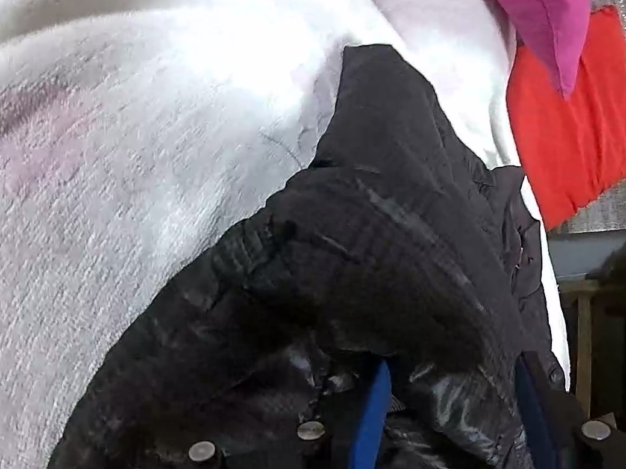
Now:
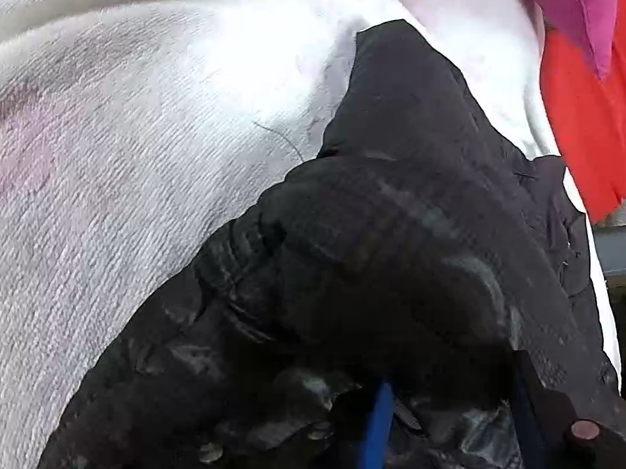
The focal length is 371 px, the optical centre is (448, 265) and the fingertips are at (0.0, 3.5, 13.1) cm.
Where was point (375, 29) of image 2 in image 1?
[363, 49]
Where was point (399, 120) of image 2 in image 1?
[384, 137]
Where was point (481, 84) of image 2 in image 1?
[451, 96]
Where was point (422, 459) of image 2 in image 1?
[384, 433]
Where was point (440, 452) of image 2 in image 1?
[402, 431]
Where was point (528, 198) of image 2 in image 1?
[487, 205]
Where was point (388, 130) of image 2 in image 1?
[374, 146]
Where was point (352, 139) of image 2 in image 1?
[344, 152]
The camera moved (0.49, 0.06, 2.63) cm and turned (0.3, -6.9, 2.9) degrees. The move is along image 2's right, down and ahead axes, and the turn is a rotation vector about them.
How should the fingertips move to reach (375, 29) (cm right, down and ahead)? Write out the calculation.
In image 1: (363, 49)
Lens distortion: too large to triangulate
Estimated depth: about 18.0 cm
Right of the camera: about -4.3 cm
Down from the camera: about -13.7 cm
From the fingertips = (right, down, depth) - fingertips = (-4.3, -13.7, 18.0) - (0.0, 3.5, 13.1) = (-4.3, -17.2, 4.9) cm
Between the fingers? no
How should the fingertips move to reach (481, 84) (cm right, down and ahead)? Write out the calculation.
In image 1: (451, 96)
Lens distortion: too large to triangulate
Estimated depth: about 30.5 cm
Right of the camera: about 2.9 cm
Down from the camera: about -16.4 cm
From the fingertips = (right, down, depth) - fingertips = (2.9, -16.4, 30.5) - (0.0, 3.5, 13.1) = (2.9, -19.9, 17.4) cm
Between the fingers? no
